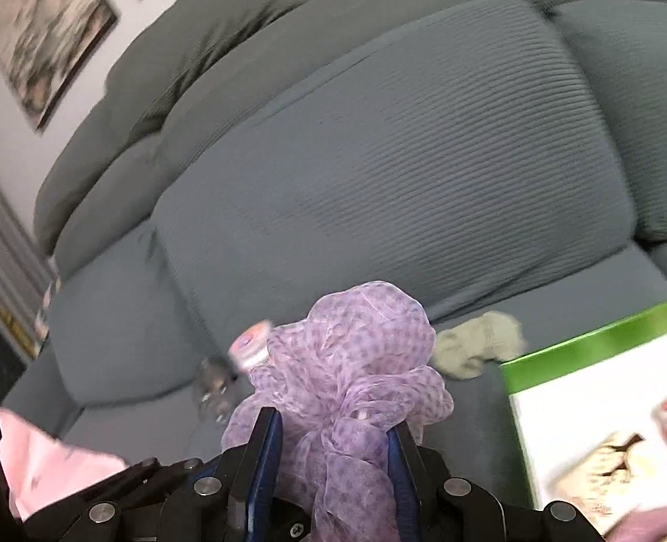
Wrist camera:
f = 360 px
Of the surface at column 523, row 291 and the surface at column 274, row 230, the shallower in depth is the surface at column 523, row 291.
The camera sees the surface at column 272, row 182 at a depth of 44.1 cm.
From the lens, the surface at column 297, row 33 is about 47.2 cm away.
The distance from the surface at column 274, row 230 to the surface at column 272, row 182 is 6.2 cm.
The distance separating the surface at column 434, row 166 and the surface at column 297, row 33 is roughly 32.3 cm.
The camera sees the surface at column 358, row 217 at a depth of 40.7 cm.
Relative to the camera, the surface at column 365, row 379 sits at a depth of 11.5 cm.
